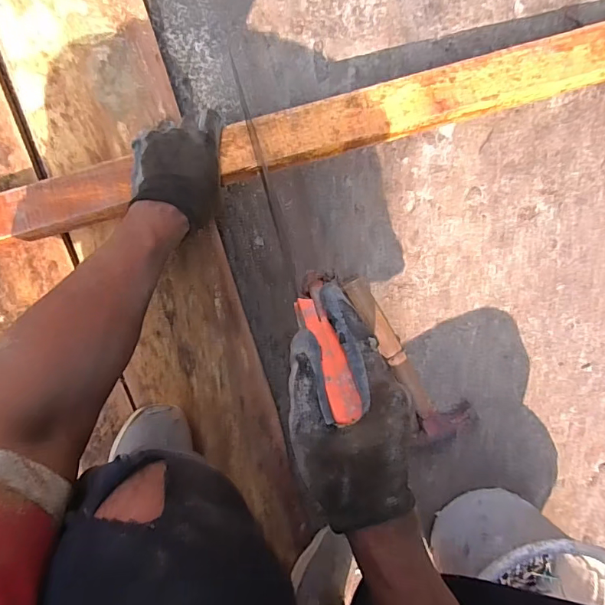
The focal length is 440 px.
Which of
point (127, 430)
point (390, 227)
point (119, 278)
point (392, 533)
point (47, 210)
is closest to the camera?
point (392, 533)

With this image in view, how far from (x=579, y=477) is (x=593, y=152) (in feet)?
1.523

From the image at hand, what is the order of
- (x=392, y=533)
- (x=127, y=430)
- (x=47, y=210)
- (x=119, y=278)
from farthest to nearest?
(x=127, y=430), (x=47, y=210), (x=119, y=278), (x=392, y=533)

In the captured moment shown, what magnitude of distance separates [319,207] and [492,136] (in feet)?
0.777

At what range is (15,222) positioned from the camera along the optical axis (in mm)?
458

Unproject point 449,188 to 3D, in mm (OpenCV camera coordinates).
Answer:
(191, -151, 599)

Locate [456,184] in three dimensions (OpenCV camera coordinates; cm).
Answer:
(19.8, -15.4, 60.0)

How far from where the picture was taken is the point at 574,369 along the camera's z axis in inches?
25.59

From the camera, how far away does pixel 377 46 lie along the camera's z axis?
0.562 m

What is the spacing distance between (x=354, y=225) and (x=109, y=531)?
0.488 meters

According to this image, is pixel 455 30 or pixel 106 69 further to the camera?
pixel 455 30

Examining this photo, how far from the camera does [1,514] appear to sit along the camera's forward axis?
0.187m

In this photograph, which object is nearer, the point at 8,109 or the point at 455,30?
the point at 8,109

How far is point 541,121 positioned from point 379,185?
0.702 ft

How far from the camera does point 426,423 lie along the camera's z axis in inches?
25.16

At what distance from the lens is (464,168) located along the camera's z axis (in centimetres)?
59.6

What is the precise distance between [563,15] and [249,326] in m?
0.535

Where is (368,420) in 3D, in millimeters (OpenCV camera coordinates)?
(39, 73, 276)

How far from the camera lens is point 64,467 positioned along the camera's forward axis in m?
0.260

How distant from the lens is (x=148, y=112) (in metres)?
0.513

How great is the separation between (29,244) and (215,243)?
0.729 ft

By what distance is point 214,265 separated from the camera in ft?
1.822

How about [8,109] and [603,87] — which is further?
[603,87]
